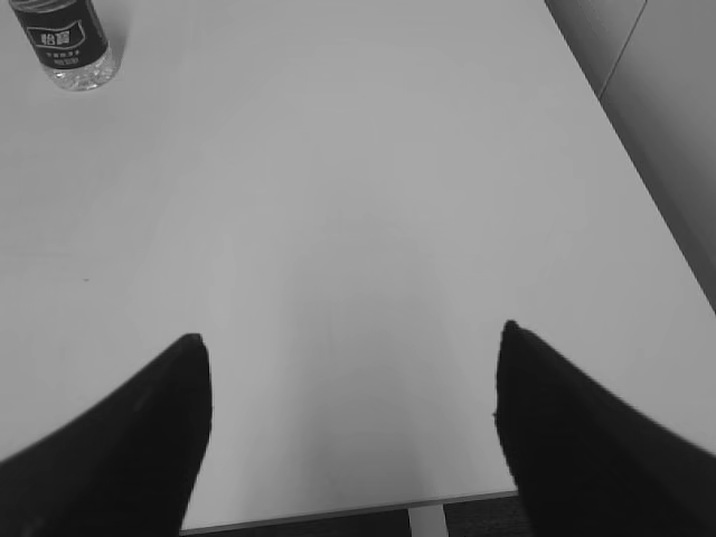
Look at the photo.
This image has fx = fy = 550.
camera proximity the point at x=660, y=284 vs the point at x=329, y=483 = the point at x=329, y=483
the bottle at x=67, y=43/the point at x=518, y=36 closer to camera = the bottle at x=67, y=43
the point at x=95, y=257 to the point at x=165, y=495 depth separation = 30.2 centimeters
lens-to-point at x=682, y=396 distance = 35.6 centimeters
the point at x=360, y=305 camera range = 38.2 centimeters
